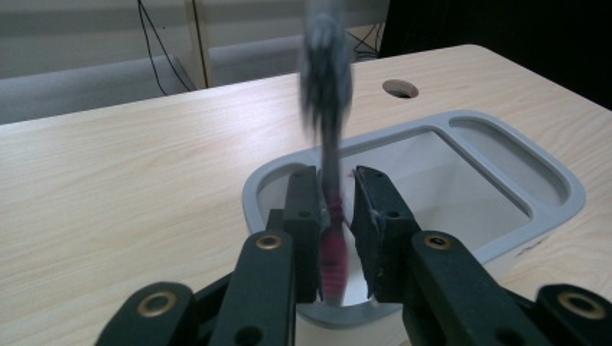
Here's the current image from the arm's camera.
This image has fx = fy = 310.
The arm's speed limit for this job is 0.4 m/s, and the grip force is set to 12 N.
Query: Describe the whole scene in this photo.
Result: A dark two-fingered gripper is over a pale wood-grain table, with a blurry, slender grey and pink object upright between its fingers. Behind it on the table is a grey tray with raised dividers, and there is a round hole in the tabletop beyond it. Some dark cables hang in the background.
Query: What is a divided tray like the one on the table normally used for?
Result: It is normally used to hold food or small items in separate sections.
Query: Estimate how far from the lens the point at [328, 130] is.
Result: The point at [328, 130] appears at a camera distance of 9.4 cm.
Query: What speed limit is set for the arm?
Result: The arm's speed limit is 0.4 m/s.
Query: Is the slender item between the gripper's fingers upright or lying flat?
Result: It is upright.
